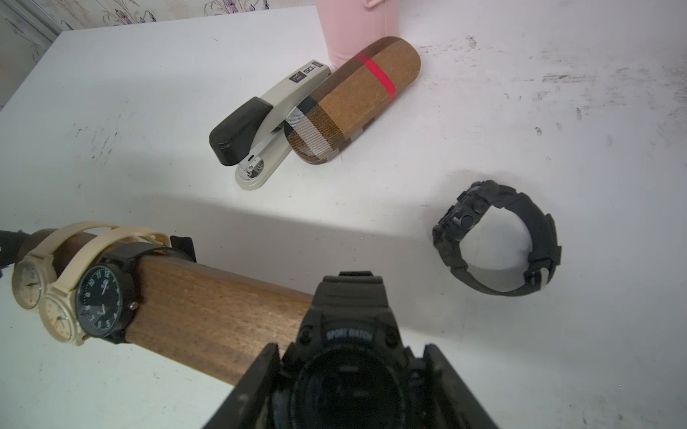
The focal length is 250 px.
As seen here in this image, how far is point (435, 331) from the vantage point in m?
0.187

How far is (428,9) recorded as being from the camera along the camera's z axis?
0.321m

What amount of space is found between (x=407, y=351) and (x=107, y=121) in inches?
19.42

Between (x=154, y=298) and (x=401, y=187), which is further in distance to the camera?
(x=401, y=187)

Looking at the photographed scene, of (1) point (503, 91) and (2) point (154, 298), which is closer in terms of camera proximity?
(2) point (154, 298)

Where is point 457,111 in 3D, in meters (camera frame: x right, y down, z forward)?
(0.117, -0.099, 0.255)

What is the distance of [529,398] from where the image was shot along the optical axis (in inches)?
6.38

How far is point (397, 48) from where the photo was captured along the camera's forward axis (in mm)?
254

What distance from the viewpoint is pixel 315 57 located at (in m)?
0.331

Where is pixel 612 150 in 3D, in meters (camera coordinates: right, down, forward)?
(0.230, -0.051, 0.209)

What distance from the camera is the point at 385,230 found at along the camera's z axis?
0.224 metres

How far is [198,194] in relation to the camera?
0.285m

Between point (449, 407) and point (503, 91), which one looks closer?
point (449, 407)

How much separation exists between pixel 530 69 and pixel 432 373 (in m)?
0.308

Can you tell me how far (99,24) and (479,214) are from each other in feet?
2.482

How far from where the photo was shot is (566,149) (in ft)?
0.714

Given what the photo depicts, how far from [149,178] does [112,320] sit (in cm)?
21.8

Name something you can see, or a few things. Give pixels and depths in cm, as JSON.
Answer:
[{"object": "black sport watch", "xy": [347, 333], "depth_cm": 8.2}, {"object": "white bench", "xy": [589, 361], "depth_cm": 16.2}]
